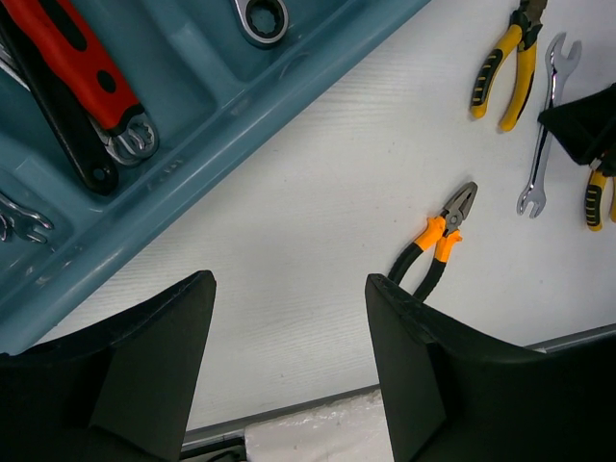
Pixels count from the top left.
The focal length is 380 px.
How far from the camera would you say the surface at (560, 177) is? Approximately 41.3 cm.
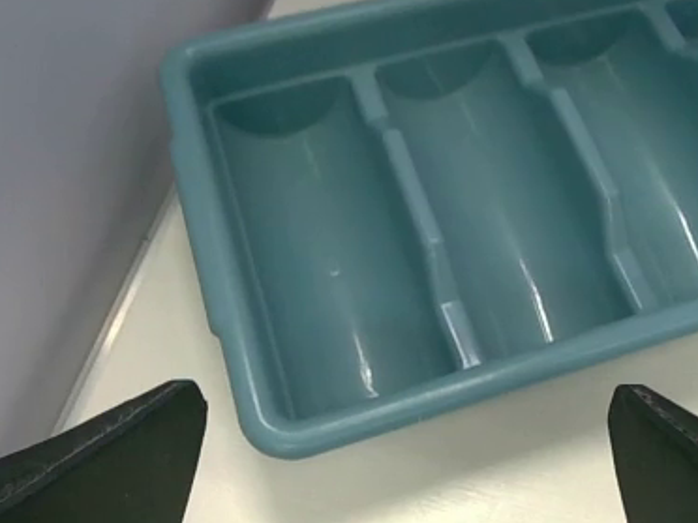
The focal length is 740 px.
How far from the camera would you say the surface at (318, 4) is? Approximately 65.3 cm.
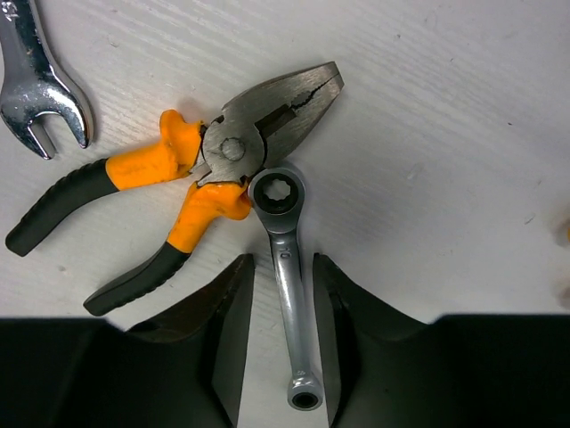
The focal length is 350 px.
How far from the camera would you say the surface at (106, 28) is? Approximately 10.9 cm.
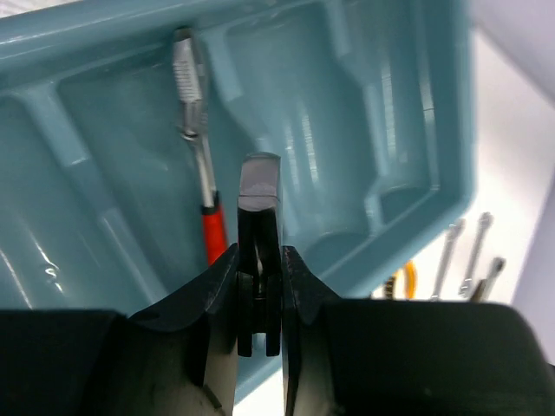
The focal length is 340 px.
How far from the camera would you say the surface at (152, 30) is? Approximately 19.5 cm.
